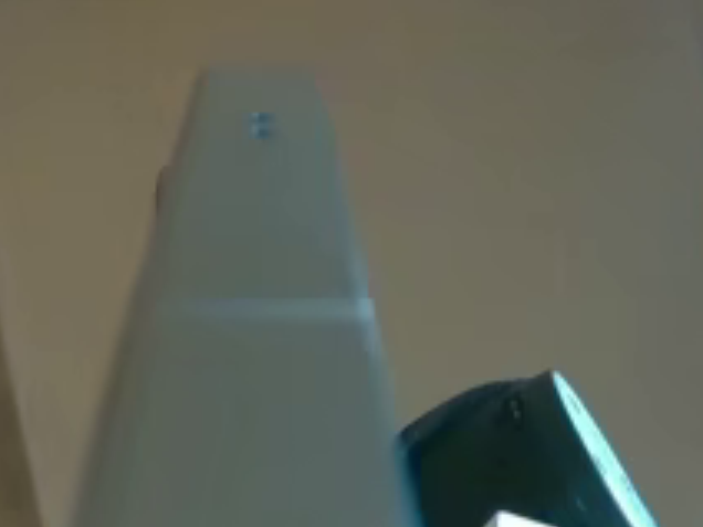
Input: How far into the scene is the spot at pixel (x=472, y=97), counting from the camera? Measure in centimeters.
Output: 90.0cm
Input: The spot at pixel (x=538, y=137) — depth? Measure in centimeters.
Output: 89.6cm
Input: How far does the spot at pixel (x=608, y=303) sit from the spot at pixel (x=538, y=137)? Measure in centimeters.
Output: 14.5cm
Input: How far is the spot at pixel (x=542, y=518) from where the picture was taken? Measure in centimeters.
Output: 23.0cm
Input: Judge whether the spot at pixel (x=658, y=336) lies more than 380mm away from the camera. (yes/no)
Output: Yes
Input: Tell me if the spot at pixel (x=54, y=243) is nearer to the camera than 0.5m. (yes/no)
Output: No
